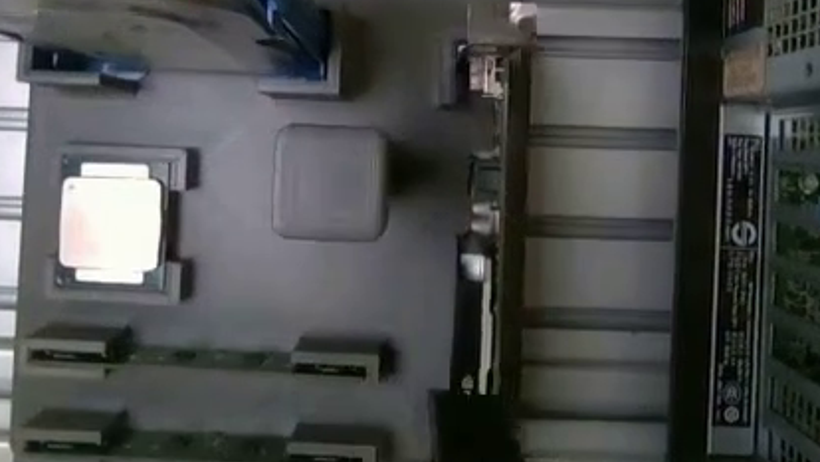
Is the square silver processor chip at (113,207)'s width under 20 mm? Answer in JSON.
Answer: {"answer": false}
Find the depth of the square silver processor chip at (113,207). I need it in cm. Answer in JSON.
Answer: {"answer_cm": 32.1}
